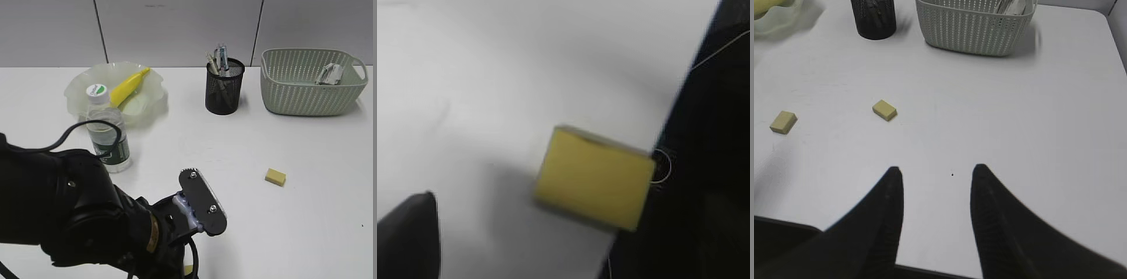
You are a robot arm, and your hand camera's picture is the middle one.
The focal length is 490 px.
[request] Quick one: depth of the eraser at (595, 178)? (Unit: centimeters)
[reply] 14.3 cm
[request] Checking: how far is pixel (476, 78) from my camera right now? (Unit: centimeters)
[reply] 15.1 cm
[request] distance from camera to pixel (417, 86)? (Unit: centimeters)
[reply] 15.2 cm
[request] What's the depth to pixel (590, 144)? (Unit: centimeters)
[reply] 14.2 cm
